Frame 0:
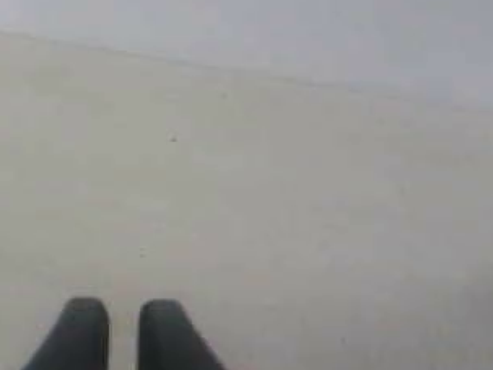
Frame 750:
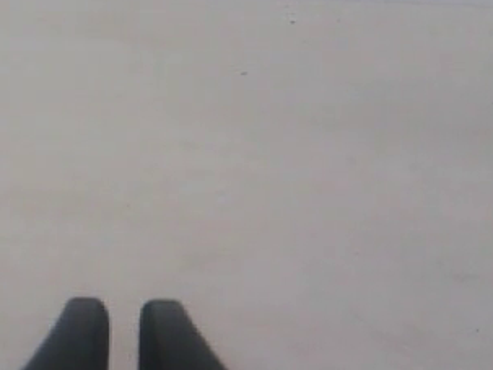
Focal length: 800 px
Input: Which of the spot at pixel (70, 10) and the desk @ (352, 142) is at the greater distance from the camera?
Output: the spot at pixel (70, 10)
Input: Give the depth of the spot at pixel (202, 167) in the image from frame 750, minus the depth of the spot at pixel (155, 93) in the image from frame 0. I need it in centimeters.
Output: -15.1 cm
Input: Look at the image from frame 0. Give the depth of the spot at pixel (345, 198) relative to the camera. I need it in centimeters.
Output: about 53.7 cm
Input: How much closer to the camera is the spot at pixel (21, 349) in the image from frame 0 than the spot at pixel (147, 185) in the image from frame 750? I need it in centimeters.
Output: 7.6 cm
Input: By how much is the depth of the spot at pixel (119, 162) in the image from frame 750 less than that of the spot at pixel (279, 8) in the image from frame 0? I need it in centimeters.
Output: 19.0 cm
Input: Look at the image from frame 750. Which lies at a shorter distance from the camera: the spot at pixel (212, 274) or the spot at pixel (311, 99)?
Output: the spot at pixel (212, 274)
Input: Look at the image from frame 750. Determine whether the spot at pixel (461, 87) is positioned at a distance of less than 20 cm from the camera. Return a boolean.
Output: false
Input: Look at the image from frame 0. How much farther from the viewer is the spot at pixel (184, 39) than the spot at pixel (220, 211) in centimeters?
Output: about 15.8 cm
